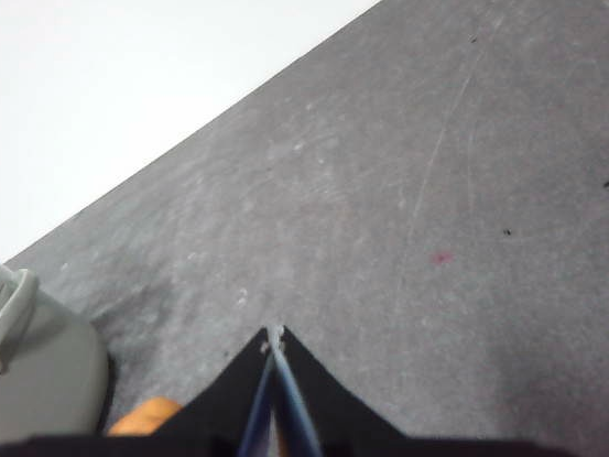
Do you have the pot in sight? Reply YES or NO.
Answer: YES
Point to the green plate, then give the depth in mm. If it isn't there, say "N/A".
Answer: N/A
